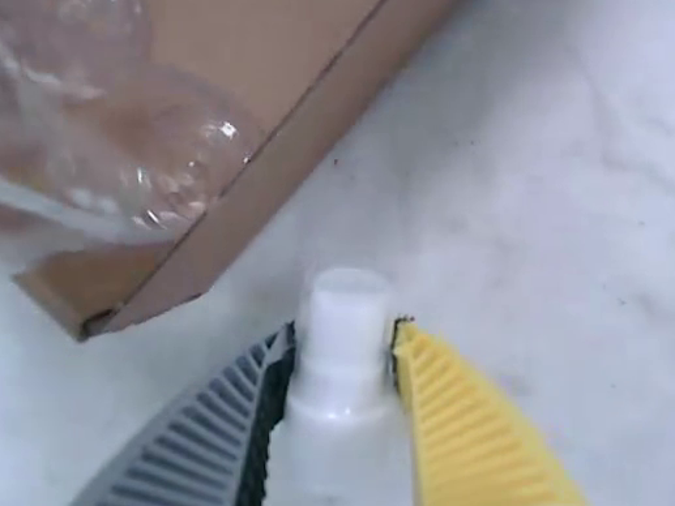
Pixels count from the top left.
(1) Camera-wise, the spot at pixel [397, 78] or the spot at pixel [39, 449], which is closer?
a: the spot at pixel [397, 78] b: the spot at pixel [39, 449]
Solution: a
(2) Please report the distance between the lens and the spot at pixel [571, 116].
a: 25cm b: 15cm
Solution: b
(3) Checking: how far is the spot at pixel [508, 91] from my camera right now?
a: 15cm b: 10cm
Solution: a
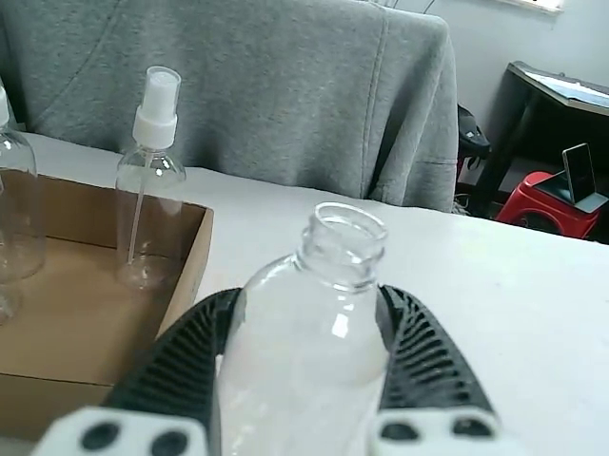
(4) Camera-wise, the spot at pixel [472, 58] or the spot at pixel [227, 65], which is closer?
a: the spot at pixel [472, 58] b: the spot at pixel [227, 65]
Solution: b
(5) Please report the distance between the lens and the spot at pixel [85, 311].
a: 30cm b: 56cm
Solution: a
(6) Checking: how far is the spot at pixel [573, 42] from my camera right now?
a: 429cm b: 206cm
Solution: b
